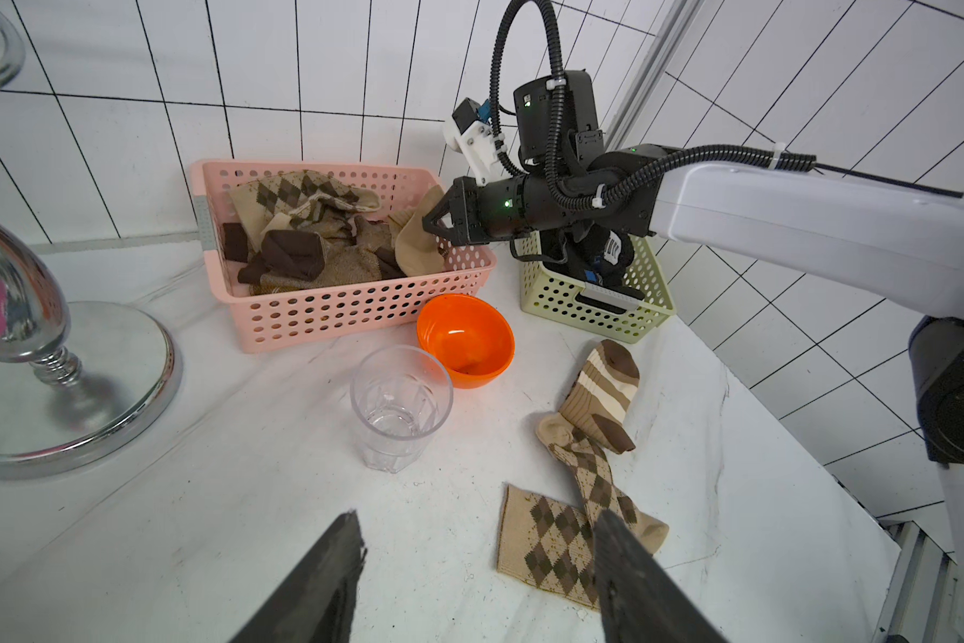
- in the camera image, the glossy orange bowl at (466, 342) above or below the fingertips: Above.
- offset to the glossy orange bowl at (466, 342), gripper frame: Right: 0.5 cm, then down: 13.3 cm, then forward: 31.8 cm.
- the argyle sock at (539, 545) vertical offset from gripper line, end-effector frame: Down: 23.9 cm.
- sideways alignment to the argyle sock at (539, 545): Right: 7.1 cm.
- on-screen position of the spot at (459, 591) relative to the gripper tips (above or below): Below.
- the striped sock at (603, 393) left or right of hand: Right.
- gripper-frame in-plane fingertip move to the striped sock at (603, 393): Right: 17.8 cm, then down: 20.0 cm.
